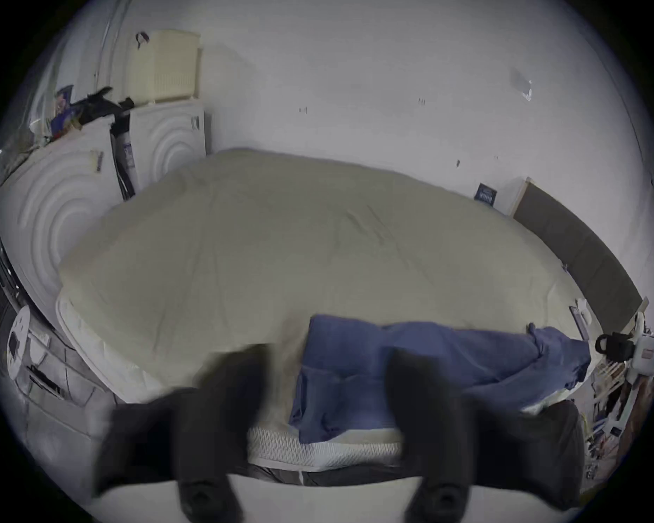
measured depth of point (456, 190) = 108 centimetres
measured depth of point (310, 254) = 35 centimetres
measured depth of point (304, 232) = 40 centimetres
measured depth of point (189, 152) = 83 centimetres
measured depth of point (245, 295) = 27 centimetres
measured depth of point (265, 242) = 36 centimetres
